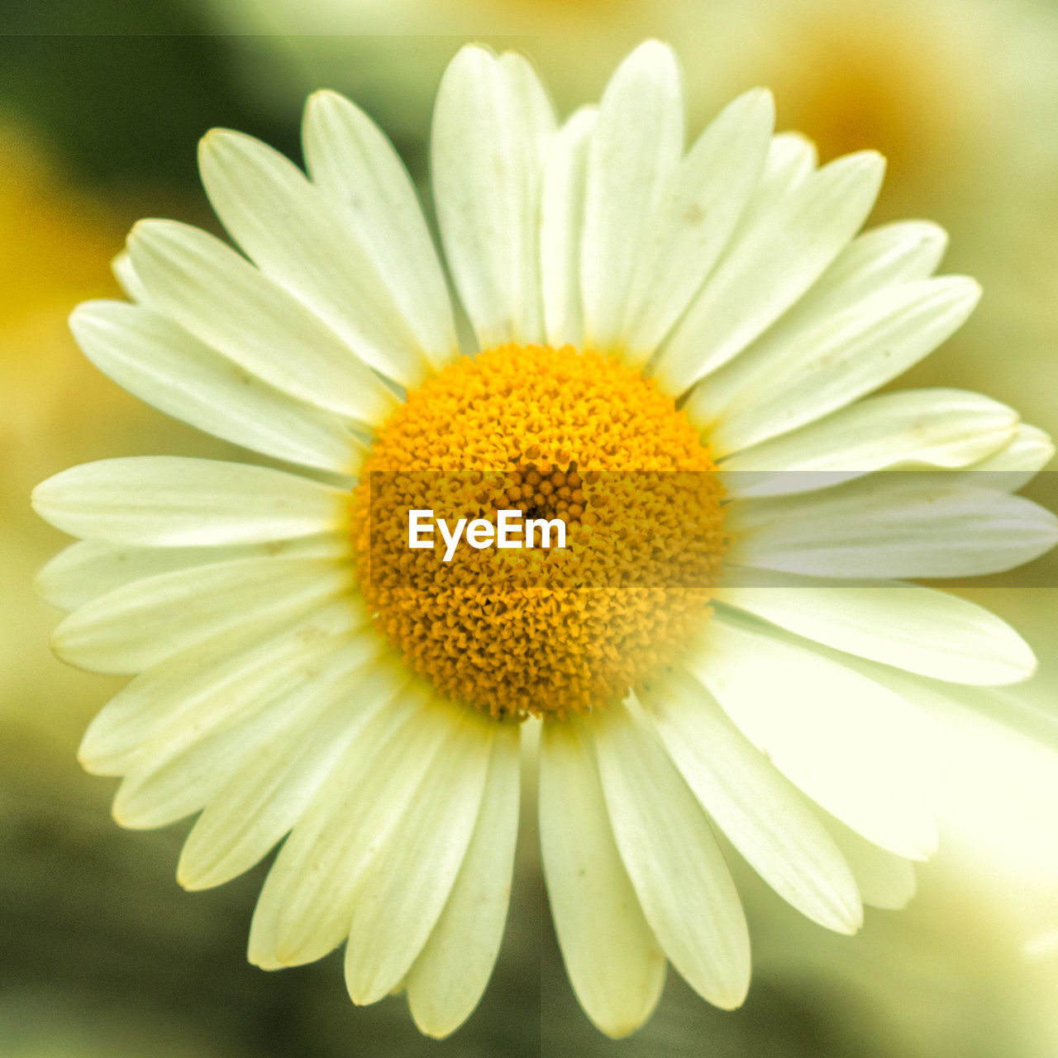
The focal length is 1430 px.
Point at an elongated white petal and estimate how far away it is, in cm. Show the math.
Pixel: (888, 624)
Edges: (721, 586), (1035, 660)
Span in pixels = √((1035 - 721)² + (660 - 586)²) = 323 px
True span ≈ 1.3 cm
Depth = focal length · true span / span in pixels = 1430 · 1.3 / 323 = 5.8 cm
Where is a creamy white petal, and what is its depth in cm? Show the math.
Pixel: (593, 891)
Edges: (551, 724), (627, 1032)
Span in pixels = √((627 - 551)² + (1032 - 724)²) = 317 px
True span ≈ 1.3 cm
Depth = focal length · true span / span in pixels = 1430 · 1.3 / 317 = 5.9 cm
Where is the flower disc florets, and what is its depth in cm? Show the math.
Pixel: (544, 475)
Edges: (535, 713), (547, 348)
Span in pixels = √((547 - 535)² + (713 - 348)²) = 365 px
True span ≈ 1.4 cm
Depth = focal length · true span / span in pixels = 1430 · 1.4 / 365 = 5.5 cm
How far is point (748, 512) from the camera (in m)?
0.059
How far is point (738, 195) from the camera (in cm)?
5.7
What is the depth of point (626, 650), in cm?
5.7
